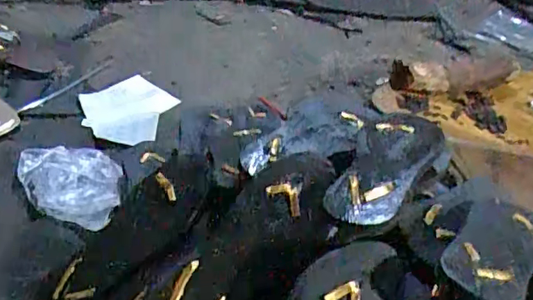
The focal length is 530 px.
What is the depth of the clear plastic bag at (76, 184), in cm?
75.0
